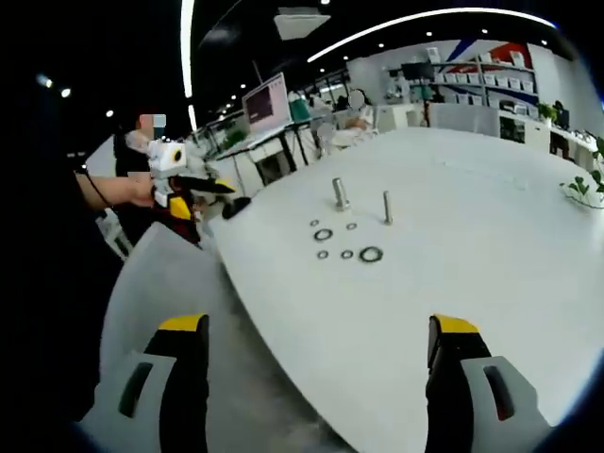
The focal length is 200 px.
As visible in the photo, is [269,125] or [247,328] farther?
[269,125]

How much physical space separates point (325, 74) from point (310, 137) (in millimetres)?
2543

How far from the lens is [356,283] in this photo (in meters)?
0.25

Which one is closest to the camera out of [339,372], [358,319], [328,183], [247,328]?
[339,372]

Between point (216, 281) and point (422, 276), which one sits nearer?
point (422, 276)

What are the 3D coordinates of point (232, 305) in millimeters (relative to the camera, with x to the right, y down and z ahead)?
(-119, 117, 284)

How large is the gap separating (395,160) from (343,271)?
18.22 inches

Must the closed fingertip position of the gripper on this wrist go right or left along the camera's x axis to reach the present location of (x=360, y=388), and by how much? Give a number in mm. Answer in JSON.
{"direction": "right", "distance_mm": 44}

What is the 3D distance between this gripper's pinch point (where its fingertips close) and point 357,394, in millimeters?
96

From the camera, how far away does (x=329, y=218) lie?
397mm

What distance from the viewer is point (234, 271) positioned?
347mm

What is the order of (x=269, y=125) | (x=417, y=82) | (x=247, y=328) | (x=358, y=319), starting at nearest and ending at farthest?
1. (x=358, y=319)
2. (x=247, y=328)
3. (x=269, y=125)
4. (x=417, y=82)

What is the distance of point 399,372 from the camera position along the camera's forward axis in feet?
0.45

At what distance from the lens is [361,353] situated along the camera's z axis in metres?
0.17

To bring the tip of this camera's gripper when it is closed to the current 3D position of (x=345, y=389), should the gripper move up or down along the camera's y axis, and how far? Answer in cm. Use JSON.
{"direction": "down", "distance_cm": 8.6}

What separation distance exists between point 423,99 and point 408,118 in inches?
24.90

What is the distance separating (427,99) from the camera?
2.79 m

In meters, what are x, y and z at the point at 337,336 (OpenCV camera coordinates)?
(0.031, 0.114, 0.194)

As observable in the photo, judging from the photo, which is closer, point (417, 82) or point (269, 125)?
point (269, 125)

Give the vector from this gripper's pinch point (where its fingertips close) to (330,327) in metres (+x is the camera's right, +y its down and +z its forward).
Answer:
(0.021, 0.046, 0.081)

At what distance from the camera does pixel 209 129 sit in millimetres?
3380

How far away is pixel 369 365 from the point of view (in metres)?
0.15

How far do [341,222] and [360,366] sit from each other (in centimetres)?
26.4

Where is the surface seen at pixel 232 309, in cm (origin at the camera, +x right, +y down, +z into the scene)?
(-11.7, 12.0, 27.6)

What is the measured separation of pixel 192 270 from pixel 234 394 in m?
0.25

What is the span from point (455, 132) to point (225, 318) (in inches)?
46.05

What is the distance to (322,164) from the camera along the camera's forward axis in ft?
2.40
